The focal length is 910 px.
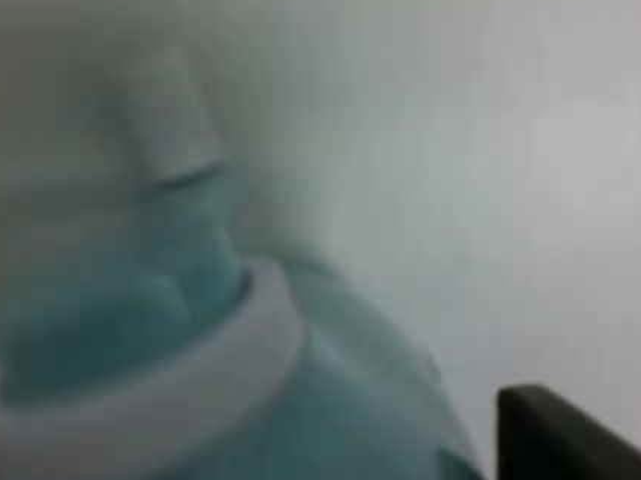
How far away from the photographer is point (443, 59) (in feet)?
0.460

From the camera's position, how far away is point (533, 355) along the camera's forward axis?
6.42 inches

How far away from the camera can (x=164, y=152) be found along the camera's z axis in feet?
0.452

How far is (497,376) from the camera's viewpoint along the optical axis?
0.535ft

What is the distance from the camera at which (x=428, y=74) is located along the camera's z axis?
5.54 inches

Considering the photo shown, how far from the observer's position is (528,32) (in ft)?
0.463

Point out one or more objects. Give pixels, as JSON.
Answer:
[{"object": "blurred sharpener", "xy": [229, 431]}]

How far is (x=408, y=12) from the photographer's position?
0.446 ft

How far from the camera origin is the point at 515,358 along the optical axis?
0.533 ft
